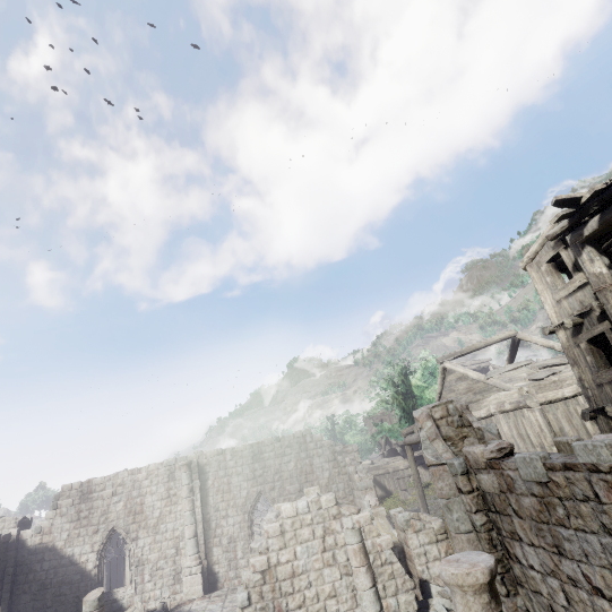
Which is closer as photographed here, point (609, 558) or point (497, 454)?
point (609, 558)

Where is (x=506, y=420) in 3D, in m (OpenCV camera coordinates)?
(9.07, 5.26, 17.21)

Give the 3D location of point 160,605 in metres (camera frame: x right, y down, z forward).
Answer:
(-6.99, 14.26, 17.01)

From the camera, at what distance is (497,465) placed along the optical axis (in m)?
7.25

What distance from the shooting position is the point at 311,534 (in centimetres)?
1241

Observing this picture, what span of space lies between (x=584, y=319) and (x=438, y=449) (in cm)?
716

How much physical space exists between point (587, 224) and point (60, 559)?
92.3 feet

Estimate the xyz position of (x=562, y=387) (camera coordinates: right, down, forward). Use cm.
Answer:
(1087, 350, 1617)

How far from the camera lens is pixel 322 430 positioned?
175 feet

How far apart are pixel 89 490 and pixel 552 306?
974 inches

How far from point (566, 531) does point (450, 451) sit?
2.97 meters

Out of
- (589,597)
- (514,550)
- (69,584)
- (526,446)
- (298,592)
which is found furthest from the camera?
(69,584)

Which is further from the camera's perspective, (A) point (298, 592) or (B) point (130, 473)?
(B) point (130, 473)

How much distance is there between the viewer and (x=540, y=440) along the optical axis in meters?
15.4

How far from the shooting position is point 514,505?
6942mm

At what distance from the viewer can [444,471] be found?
27.8 feet

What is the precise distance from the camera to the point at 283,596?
38.2ft

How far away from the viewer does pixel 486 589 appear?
3.83m

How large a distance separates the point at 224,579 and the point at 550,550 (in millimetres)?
19034

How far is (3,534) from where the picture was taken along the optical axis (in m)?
18.6

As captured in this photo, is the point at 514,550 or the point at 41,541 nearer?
the point at 514,550

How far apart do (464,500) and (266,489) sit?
52.2ft

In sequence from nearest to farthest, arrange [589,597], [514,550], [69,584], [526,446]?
[589,597] < [514,550] < [526,446] < [69,584]
